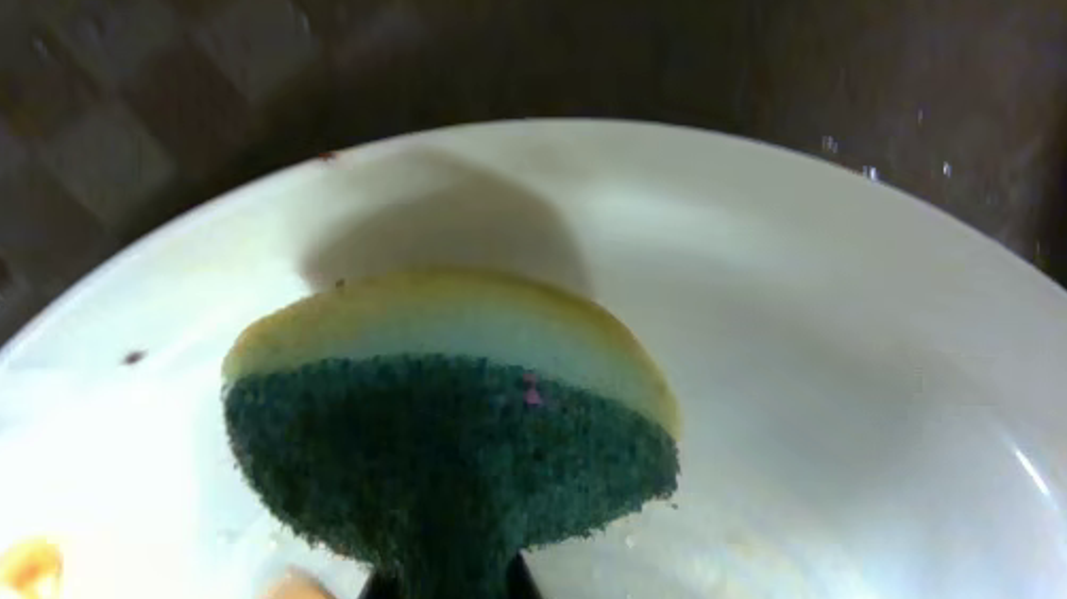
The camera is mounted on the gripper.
Question: will need to grip the sponge, how wide is it
Answer: ~1.7 inches

Question: How far is it from the held plate at pixel column 881, row 421 over to the sponge at pixel column 453, row 442?
Answer: ~2.7 inches

Question: Which is more close to camera, the held plate or the sponge?
Answer: the sponge

